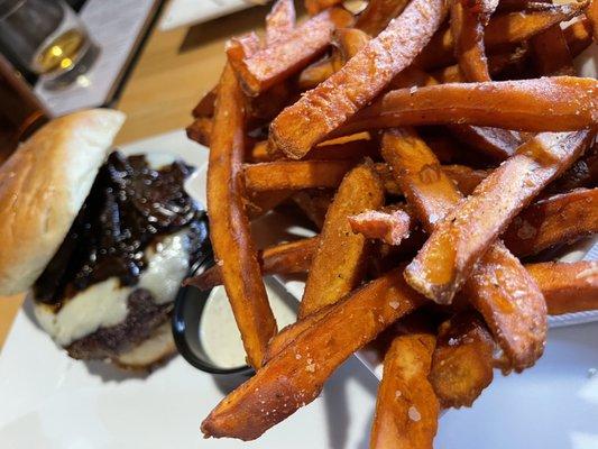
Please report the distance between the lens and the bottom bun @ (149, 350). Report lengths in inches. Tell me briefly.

The distance between the lens and the bottom bun @ (149, 350) is 19.1 inches.

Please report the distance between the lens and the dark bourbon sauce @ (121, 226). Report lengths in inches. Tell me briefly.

The distance between the lens and the dark bourbon sauce @ (121, 226) is 19.6 inches.

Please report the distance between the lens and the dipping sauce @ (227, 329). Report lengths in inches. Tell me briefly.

The distance between the lens and the dipping sauce @ (227, 329) is 18.7 inches.

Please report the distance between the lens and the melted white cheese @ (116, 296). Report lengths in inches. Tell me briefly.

The distance between the lens and the melted white cheese @ (116, 296) is 18.8 inches.

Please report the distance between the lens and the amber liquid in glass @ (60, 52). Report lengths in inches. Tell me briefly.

The distance between the lens and the amber liquid in glass @ (60, 52) is 28.7 inches.

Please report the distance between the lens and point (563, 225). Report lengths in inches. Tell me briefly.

The distance between the lens and point (563, 225) is 13.8 inches.

